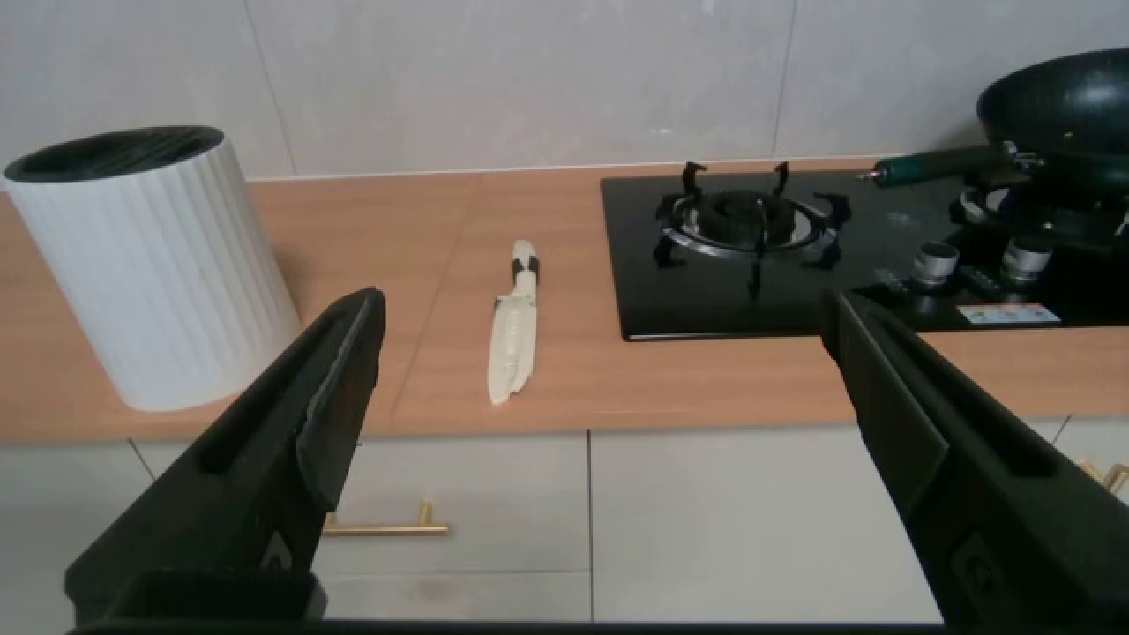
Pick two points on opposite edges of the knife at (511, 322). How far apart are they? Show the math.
Physical size ≈ 3.9 cm
Edge pixels: (493, 321), (537, 325)
Size in the image = sqrt((537 - 493)^2 + (325 - 321)^2) = 44 px
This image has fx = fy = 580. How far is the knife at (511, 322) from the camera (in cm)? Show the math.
Depth = focal length * physical size / size in the image = 580 * 3.9 / 44 = 51.4 cm
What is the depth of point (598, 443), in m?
0.50
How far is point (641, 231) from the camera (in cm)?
66.0
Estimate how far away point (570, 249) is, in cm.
64.1
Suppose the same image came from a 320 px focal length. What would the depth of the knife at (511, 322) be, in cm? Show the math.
Depth = focal length * physical size / size in the image = 320 * 3.9 / 44 = 28.4 cm
